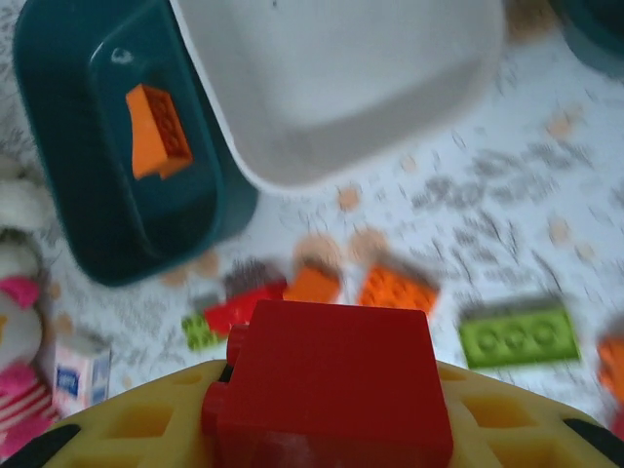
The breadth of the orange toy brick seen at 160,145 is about 0.04 m.
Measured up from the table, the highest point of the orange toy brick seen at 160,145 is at 0.04 m.
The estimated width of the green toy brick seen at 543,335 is 0.03 m.
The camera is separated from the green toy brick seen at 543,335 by 0.23 m.
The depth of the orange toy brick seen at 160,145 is 0.30 m.
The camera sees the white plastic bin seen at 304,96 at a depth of 0.28 m.
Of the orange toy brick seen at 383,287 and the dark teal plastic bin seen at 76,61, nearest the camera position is the orange toy brick.
